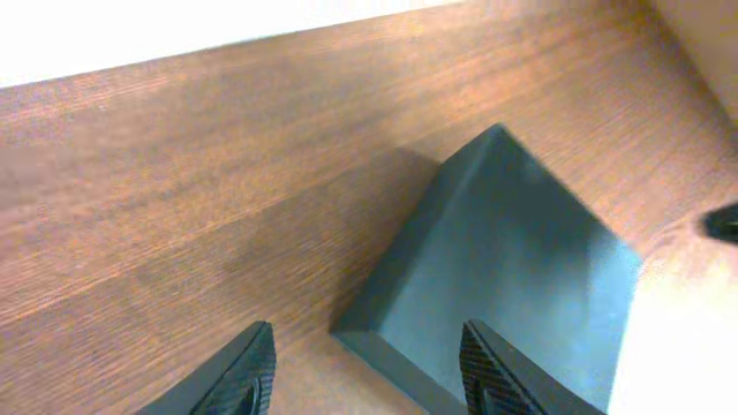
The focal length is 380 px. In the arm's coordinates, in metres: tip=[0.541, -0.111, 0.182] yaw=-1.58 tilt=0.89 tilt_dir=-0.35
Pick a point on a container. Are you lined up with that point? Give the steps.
Container: at (506, 266)
Going straight down, the gripper lands at: (262, 346)
Error right in the picture ≈ 0.149 m
Error up in the picture ≈ 0.054 m
Picture right, in the arm's axes = (cos(yaw), sin(yaw)) = (cos(-1.58), sin(-1.58)) = (-0.009, -1.000)
Picture up, in the arm's axes = (-sin(yaw), cos(yaw)) = (1.000, -0.009)
Move = error right · picture right + error up · picture up = 0.149 · (-0.009, -1.000) + 0.054 · (1.000, -0.009) = (0.053, -0.149) m
Target = tip + move = (0.541, -0.111) + (0.053, -0.149) = (0.594, -0.260) m
Length of the move = √(0.053² + (-0.149)²) = 0.158 m
Lined up (within 0.02 m)? 0.158 ≥ 0.02, so no
